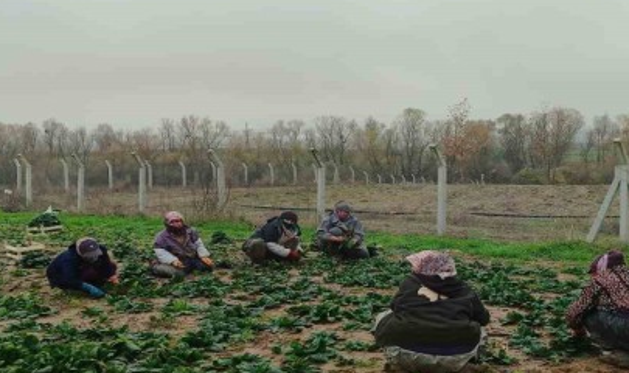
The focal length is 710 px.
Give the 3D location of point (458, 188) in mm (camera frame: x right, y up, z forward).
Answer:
(6406, -111, 31109)

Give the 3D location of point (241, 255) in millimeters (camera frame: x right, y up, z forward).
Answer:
(-1488, -1441, 14926)

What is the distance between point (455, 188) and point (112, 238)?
16617 mm

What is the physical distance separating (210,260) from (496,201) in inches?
653

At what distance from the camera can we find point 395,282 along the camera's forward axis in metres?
11.3

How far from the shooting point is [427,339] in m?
5.99

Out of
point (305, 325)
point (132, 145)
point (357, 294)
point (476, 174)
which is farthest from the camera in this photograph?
point (132, 145)

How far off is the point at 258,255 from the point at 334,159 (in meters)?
42.8

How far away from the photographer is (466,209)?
26.8 metres

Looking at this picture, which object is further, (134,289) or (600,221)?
(600,221)

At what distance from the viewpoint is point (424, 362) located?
20.0 feet

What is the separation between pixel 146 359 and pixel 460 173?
131 feet

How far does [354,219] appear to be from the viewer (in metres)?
14.4

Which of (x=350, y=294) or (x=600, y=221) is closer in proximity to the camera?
(x=350, y=294)

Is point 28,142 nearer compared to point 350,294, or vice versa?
point 350,294

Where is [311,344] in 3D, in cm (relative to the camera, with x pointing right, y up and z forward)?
(-2, -163, 736)

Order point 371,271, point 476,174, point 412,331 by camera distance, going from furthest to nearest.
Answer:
point 476,174 > point 371,271 > point 412,331

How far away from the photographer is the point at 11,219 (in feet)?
90.6

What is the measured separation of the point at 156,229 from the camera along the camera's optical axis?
73.2 feet

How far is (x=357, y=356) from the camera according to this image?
7141 millimetres

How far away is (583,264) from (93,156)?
150 feet

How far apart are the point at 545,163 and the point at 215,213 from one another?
25.5 m

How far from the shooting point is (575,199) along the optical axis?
25.1 metres
